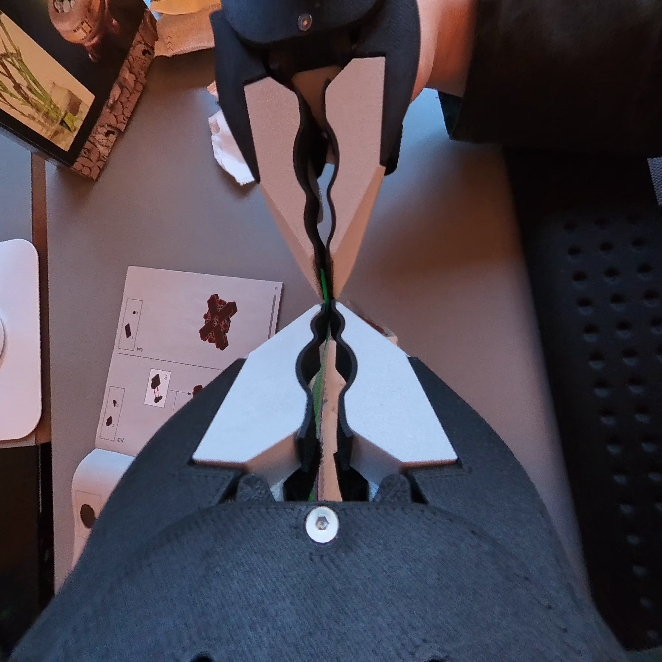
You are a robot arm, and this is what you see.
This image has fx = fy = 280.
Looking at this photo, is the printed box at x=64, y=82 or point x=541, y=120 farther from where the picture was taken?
The printed box at x=64, y=82
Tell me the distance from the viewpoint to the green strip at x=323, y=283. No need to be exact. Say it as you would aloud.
One hundred forty-two millimetres
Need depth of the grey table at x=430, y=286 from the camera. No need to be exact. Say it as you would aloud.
Two hundred sixty-one millimetres
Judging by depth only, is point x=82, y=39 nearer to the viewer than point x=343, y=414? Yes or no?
No
